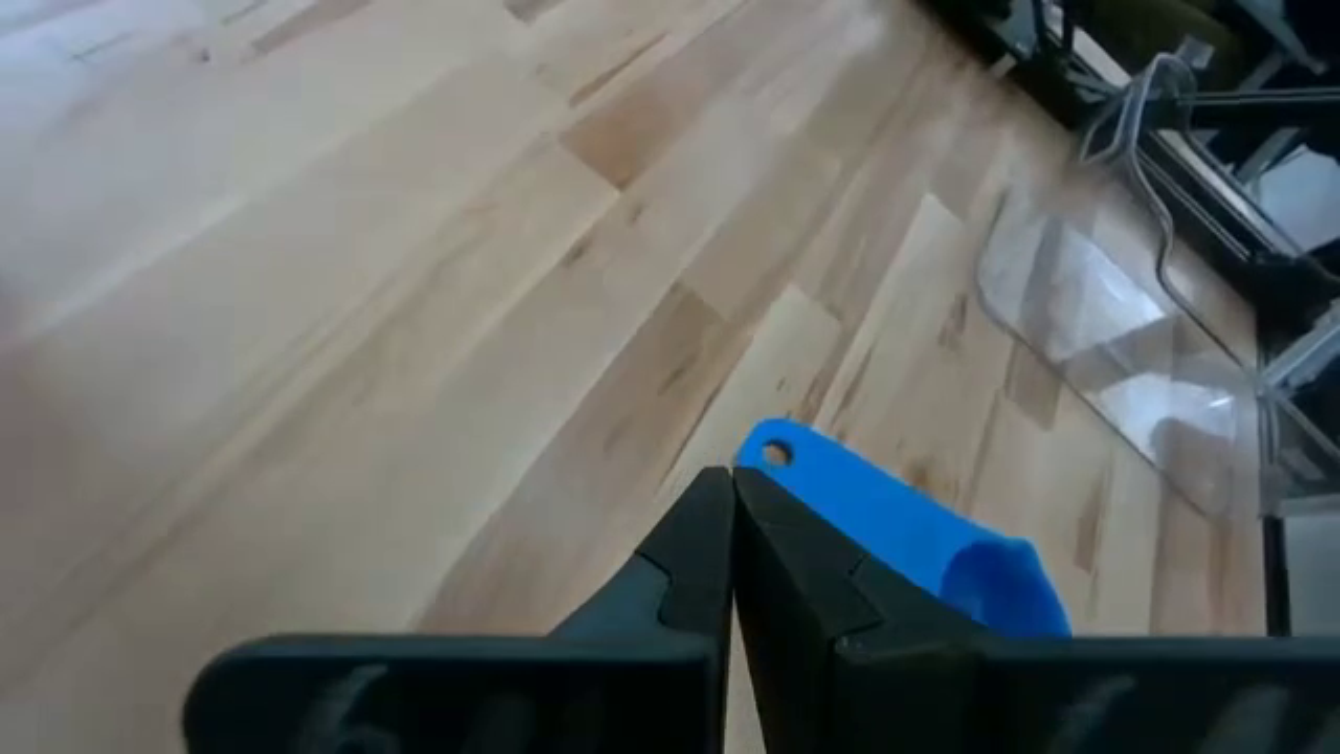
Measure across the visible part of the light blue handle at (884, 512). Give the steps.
Real size ≈ 12.9 cm
Opposite edges: (749, 433), (1064, 617)
Size in pixels = √((1064 - 749)² + (617 - 433)²) = 365 px
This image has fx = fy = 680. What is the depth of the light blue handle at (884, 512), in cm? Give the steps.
Distance from the camera = focal length · real size / size in pixels = 680 · 12.9 / 365 = 24.0 cm
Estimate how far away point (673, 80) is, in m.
0.363
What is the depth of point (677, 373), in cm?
28.9
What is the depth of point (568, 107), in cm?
32.1
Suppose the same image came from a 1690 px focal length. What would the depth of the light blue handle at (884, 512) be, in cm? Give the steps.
Distance from the camera = focal length · real size / size in pixels = 1690 · 12.9 / 365 = 59.7 cm
